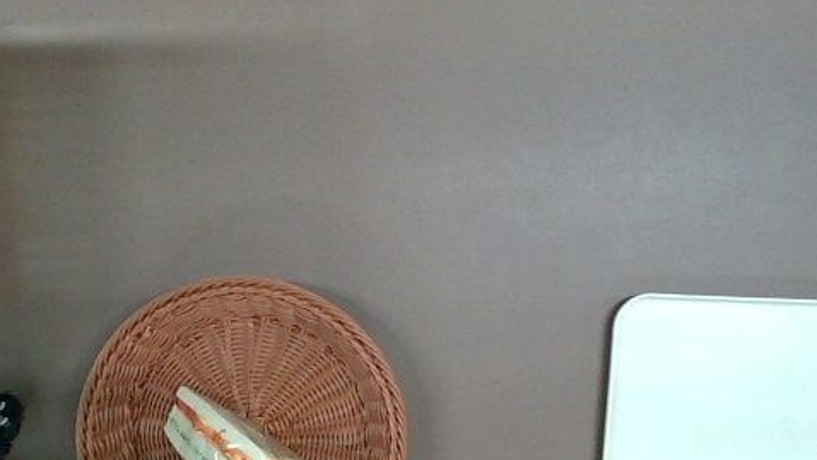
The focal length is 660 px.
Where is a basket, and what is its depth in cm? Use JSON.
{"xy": [346, 358], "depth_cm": 61.4}
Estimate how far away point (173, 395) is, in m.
0.627
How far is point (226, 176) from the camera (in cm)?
61.7
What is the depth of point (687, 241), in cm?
62.9
